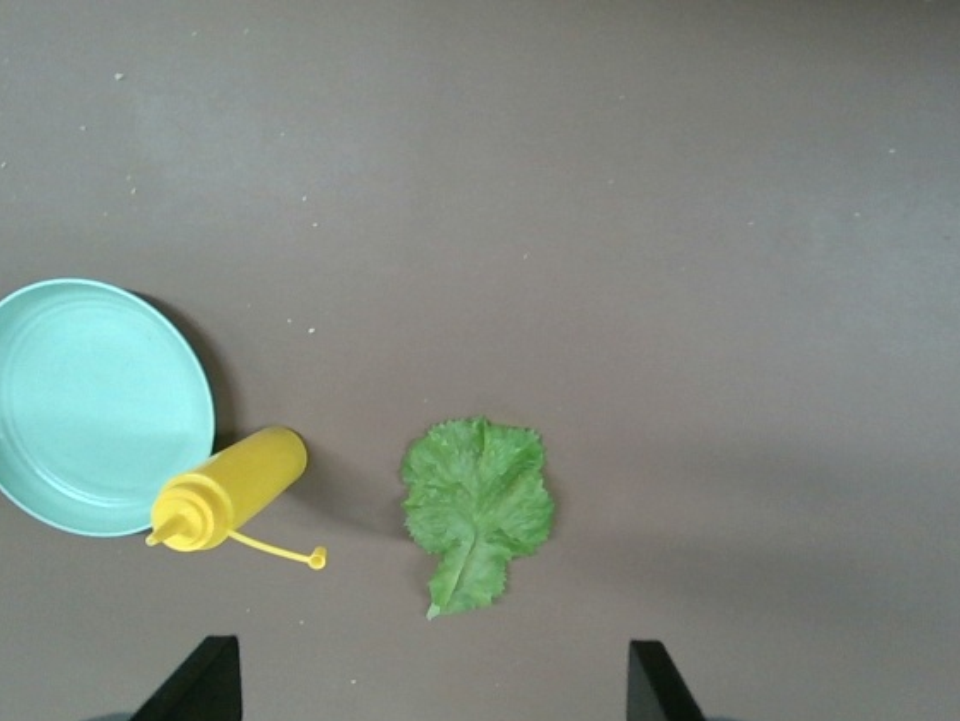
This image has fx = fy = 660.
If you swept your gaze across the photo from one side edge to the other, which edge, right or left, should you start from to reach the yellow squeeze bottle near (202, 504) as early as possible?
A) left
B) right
A
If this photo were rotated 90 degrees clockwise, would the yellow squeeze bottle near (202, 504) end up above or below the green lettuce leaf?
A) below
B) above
B
